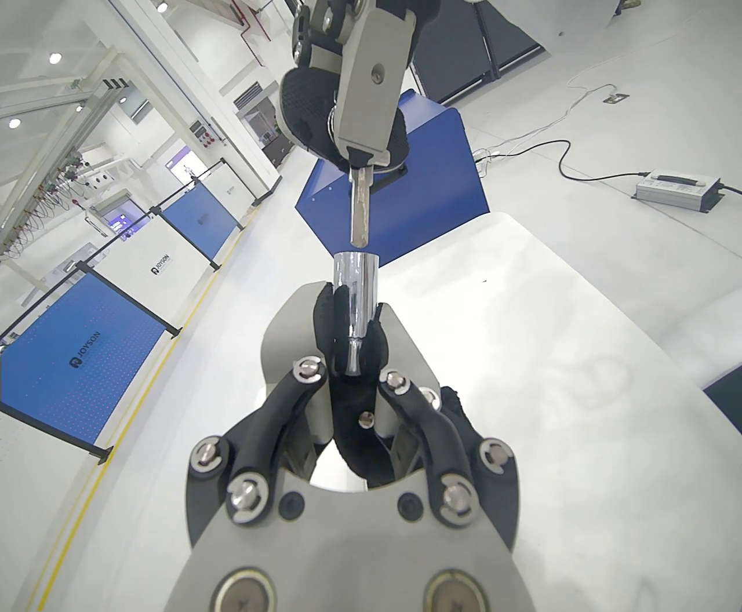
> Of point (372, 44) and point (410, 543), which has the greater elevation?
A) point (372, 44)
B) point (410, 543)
A) point (372, 44)
